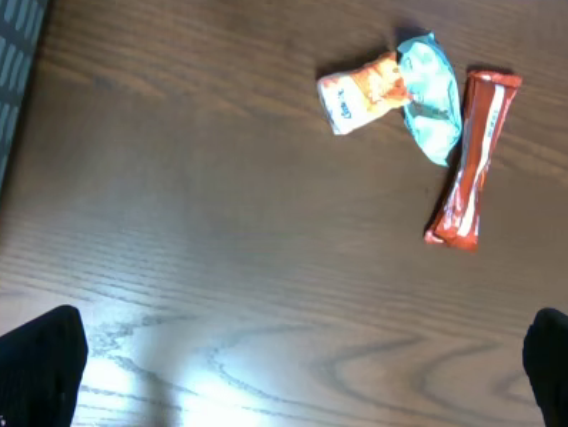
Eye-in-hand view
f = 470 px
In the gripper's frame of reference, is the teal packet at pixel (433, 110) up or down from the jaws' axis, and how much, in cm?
It's 6.0 centimeters down in the gripper's frame.
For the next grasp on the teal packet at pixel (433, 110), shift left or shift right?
Looks like right.
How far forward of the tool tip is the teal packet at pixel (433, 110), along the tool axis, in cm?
About 32.2 centimeters along the axis.
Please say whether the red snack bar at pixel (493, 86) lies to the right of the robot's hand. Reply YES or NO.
YES
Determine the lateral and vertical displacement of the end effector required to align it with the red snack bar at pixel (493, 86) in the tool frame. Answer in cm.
You'd move 18.5 centimeters right and 5.1 centimeters down.
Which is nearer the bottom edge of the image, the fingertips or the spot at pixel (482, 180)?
The fingertips are nearer the bottom of the image than the spot at pixel (482, 180).
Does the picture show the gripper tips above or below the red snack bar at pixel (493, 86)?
In the picture, the gripper tips are below the red snack bar at pixel (493, 86).
